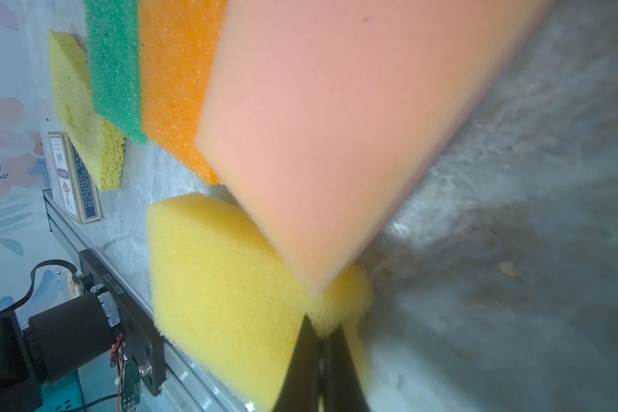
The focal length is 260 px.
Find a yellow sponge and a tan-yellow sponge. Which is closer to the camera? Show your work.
Yellow sponge: at (96, 138), depth ≈ 20.6 cm
Tan-yellow sponge: at (232, 303), depth ≈ 10.8 cm
Depths: 10.8 < 20.6
Answer: tan-yellow sponge
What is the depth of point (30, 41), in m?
0.33
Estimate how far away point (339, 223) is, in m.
0.07
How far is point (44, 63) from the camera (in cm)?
31.1
